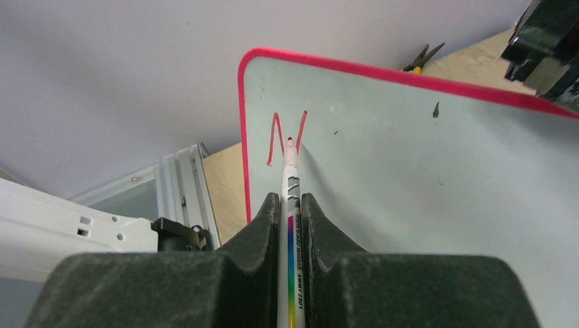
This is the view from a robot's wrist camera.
distance the thin red marker lettering at 279,132 and point 405,178
I need it in inches. Round it. Reply in plain English.
It comes to 4in.
Work out whether point 141,27 or the thin red marker lettering at 279,132 is the more distant one. Reply in plain English.
Point 141,27.
In three-dimensional space, how far apart are point 263,140 and point 397,88? I need it in inches. Round it. Reply in plain English.
It comes to 5in.
Is the distance from the camera to point 515,55 smaller than the distance from the camera to point 44,26? Answer yes or no.
yes
